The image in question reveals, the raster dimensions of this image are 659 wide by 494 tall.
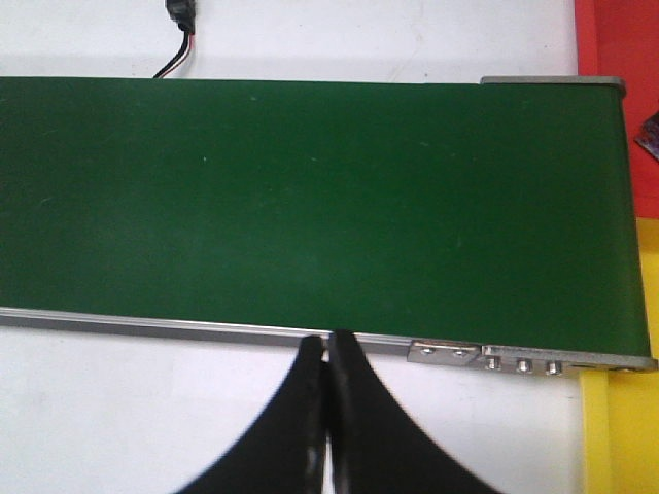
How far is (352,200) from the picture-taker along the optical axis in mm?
276

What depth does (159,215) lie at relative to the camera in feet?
0.929

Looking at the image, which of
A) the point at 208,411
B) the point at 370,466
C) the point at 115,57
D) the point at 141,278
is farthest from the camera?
the point at 115,57

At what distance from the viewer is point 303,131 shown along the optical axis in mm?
293

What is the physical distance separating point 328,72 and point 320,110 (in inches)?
4.14

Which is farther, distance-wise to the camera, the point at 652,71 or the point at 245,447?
the point at 652,71

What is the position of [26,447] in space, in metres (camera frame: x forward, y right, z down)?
(0.316, -0.185, 0.131)

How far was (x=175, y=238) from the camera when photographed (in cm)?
27.8

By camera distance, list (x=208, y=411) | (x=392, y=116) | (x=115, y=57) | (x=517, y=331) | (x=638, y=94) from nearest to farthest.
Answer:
(x=517, y=331)
(x=392, y=116)
(x=208, y=411)
(x=638, y=94)
(x=115, y=57)

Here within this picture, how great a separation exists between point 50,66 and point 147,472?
32.1cm

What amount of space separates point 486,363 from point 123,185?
22.1 centimetres

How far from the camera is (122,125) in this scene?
30.5 cm

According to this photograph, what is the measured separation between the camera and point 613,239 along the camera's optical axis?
257 mm

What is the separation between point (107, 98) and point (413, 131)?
186 millimetres

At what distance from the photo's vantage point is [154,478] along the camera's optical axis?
303mm

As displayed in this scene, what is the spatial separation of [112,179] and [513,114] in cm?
23.0

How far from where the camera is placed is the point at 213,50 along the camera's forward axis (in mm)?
405

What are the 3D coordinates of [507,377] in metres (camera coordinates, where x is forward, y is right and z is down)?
(0.303, 0.107, 0.084)

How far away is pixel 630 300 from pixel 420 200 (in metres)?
0.111

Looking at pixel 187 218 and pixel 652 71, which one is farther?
pixel 652 71

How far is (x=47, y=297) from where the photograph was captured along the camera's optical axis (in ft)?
0.893

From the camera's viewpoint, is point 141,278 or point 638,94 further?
point 638,94

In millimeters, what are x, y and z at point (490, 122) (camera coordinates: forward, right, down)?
(284, 92, -63)
